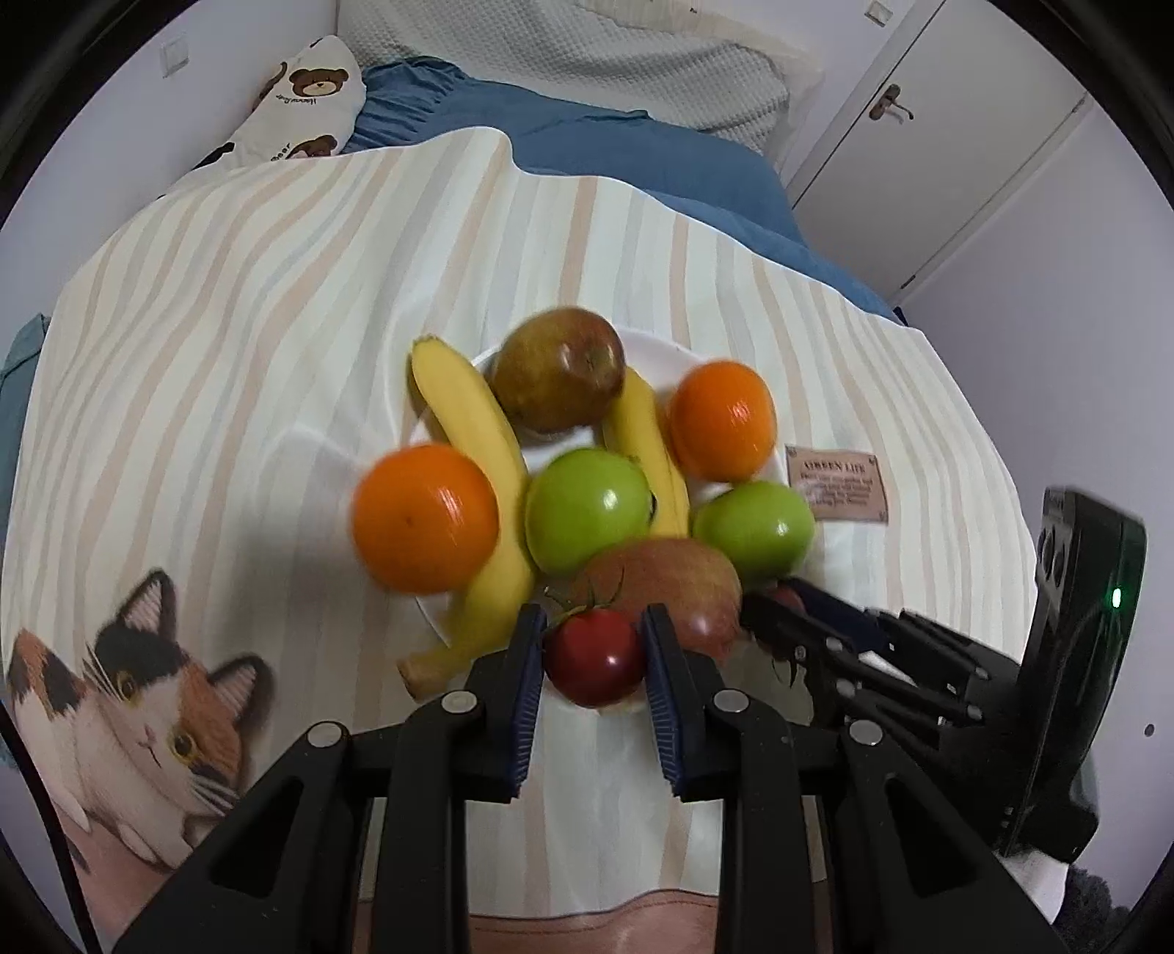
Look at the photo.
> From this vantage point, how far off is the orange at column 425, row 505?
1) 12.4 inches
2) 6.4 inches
2
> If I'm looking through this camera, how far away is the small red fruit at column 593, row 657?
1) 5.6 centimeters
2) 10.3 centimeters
2
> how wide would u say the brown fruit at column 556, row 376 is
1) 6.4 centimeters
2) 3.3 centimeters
1
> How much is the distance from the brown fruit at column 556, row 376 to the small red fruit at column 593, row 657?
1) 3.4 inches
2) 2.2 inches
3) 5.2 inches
3
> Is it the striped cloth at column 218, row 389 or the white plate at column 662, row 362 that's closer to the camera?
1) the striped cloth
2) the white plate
1
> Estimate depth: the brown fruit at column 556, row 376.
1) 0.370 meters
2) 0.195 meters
2
